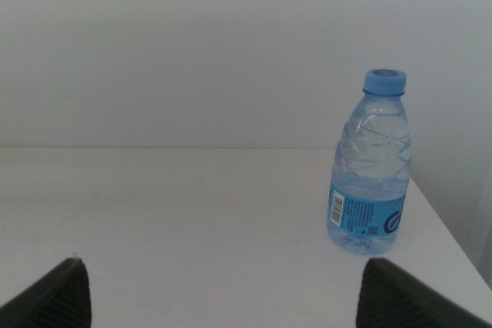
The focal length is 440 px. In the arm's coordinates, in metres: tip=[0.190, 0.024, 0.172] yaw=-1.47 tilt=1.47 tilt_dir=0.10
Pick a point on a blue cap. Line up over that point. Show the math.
Blue cap: pixel (384, 80)
Going straight down, the gripper lands: below the image
Gap right in the image ≈ 0.135 m
Gap up in the image ≈ 0.255 m
Image right, in the arm's axes = (cos(yaw), sin(yaw)) = (cos(-1.47), sin(-1.47)) = (0.101, -0.995)
Image up, in the arm's axes = (-sin(yaw), cos(yaw)) = (0.995, 0.101)
Move = gap right × image right + gap up × image up = 0.135 × (0.101, -0.995) + 0.255 × (0.995, 0.101) = (0.267, -0.109) m
Target = tip + move = (0.190, 0.024) + (0.267, -0.109) = (0.457, -0.085) m
Distance to move = √(0.267² + (-0.109)²) = 0.288 m
Lined up before the move (within 0.02 m)? 0.288 ≥ 0.02, so no
